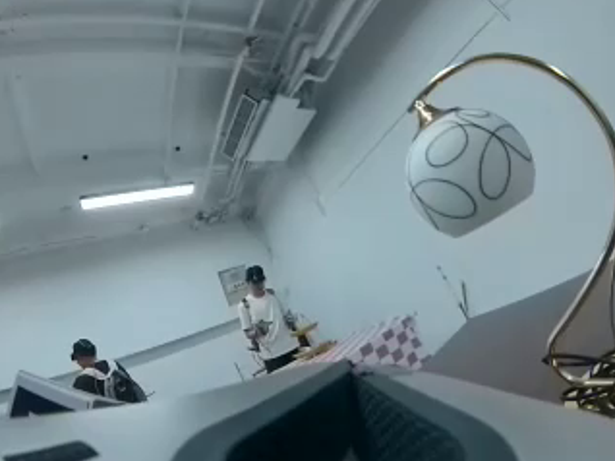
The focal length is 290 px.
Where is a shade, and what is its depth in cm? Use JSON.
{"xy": [467, 171], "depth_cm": 21.8}
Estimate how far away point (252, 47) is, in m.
1.800
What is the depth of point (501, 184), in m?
0.215
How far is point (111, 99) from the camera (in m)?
2.086
